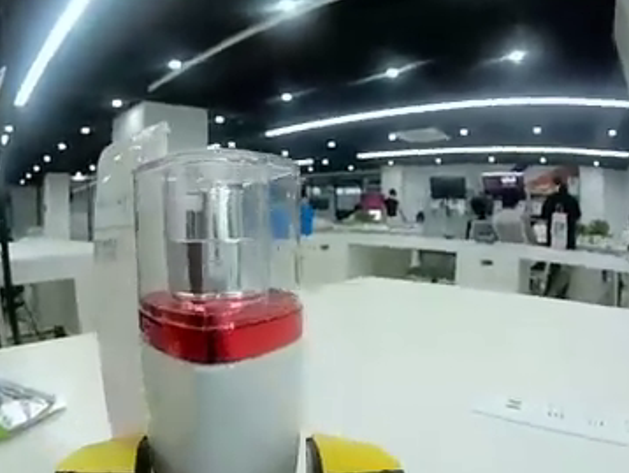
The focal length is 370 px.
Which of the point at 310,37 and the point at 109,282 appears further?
the point at 310,37

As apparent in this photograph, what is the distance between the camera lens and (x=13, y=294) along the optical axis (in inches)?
43.81

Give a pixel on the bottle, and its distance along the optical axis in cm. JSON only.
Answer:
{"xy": [218, 349], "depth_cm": 7.8}

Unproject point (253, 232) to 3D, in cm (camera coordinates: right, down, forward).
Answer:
(-1.4, -0.1, 8.4)

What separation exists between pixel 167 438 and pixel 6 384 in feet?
1.018

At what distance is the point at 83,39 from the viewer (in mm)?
2739

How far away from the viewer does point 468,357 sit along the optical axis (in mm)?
402

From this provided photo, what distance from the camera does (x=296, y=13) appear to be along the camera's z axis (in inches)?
108.22

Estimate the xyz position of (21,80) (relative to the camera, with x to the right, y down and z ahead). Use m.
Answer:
(-3.065, -1.901, 2.917)

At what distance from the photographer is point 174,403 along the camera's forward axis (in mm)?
78

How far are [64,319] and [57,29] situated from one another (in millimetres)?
2410

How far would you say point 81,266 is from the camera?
1.626m

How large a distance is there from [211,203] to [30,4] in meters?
3.421

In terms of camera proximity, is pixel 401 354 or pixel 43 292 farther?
pixel 43 292

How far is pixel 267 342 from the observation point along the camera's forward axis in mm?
84

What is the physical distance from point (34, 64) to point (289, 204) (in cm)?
405.8

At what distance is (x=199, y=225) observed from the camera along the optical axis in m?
0.080
